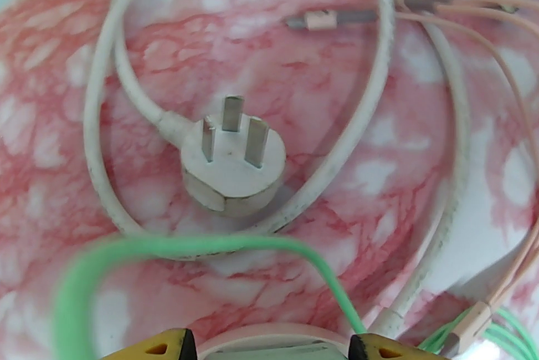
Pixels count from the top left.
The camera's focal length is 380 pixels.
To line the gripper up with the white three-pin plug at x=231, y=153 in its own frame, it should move 0.007 metres to the left and 0.029 metres up.
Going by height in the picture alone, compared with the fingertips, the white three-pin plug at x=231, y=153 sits higher.
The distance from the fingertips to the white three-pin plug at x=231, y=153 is 0.061 metres.
